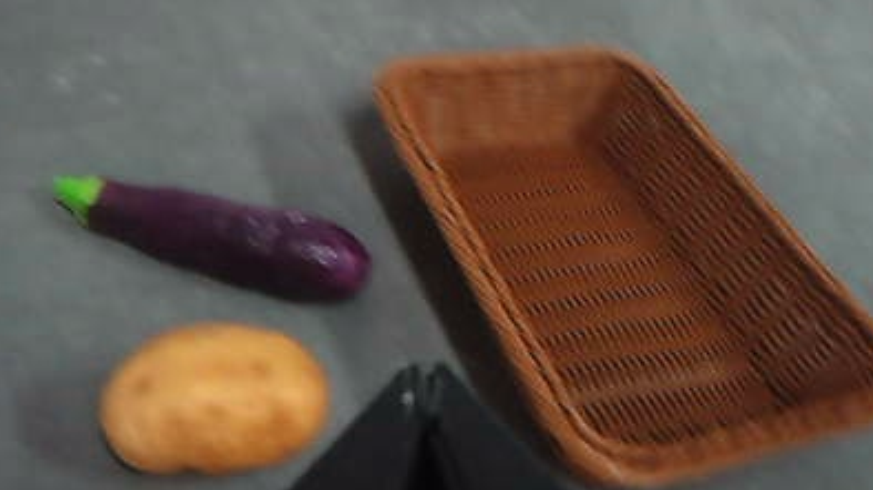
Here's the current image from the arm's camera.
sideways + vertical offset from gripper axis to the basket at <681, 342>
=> Right: 14.0 cm, down: 19.6 cm.
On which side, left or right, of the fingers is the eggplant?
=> Left.
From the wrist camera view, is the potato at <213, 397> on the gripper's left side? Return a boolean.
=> True
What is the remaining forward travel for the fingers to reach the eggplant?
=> 34.2 cm.
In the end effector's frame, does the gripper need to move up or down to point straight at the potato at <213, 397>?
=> Down.
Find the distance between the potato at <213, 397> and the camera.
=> 40.4 cm.
